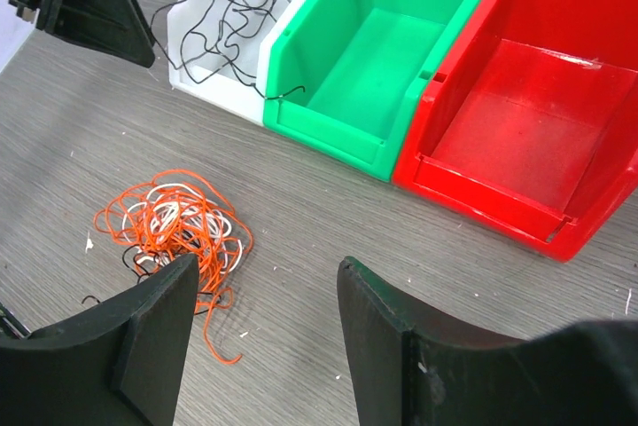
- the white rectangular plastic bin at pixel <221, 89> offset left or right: Left: 43 millimetres
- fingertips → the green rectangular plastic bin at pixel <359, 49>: 291 millimetres
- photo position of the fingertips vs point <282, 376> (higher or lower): Higher
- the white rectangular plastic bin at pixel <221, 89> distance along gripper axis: 231 millimetres
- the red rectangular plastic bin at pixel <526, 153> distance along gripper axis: 138 millimetres
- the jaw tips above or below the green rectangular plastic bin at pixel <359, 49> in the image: Below
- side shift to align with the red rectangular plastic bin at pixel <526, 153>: Right: 194 millimetres
